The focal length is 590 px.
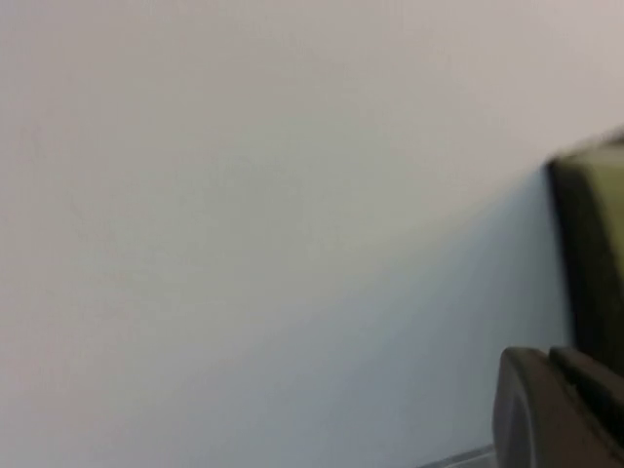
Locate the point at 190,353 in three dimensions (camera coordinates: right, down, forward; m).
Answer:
(-0.108, 0.102, 0.540)

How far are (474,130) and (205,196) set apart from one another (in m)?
0.25

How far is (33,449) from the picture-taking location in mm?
526

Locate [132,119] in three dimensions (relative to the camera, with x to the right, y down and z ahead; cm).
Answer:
(-14.5, -10.1, 48.6)

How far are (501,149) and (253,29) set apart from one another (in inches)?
9.84

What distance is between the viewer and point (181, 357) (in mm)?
540

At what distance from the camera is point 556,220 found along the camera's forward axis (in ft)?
1.90

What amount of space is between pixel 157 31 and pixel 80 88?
3.01 inches

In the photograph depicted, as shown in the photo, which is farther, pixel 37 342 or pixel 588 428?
pixel 37 342

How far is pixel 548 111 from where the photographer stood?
0.55 metres

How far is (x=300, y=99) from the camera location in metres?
0.51

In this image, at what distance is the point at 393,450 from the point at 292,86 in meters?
0.37

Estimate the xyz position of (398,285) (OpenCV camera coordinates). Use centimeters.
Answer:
(8.7, 4.2, 56.7)

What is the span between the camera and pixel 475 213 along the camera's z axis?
0.56 metres

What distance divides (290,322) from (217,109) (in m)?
0.20

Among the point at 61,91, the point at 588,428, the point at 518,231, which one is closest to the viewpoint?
the point at 588,428

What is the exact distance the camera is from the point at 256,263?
1.743ft

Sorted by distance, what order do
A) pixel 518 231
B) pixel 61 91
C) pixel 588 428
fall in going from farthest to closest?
pixel 518 231, pixel 61 91, pixel 588 428

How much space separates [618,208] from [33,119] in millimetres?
474

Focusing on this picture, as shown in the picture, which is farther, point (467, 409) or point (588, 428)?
point (467, 409)

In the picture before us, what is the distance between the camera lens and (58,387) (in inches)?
20.55

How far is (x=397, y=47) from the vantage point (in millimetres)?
515

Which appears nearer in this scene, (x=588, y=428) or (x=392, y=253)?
(x=588, y=428)
